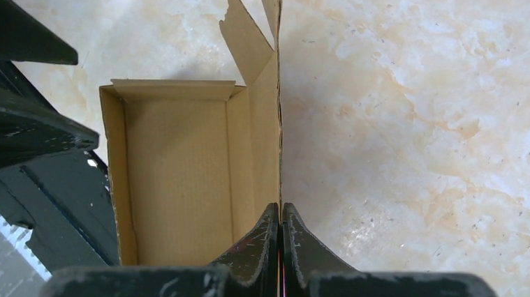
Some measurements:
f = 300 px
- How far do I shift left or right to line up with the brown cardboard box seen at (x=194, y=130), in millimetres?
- Left by 83mm
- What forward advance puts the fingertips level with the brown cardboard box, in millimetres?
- 123mm
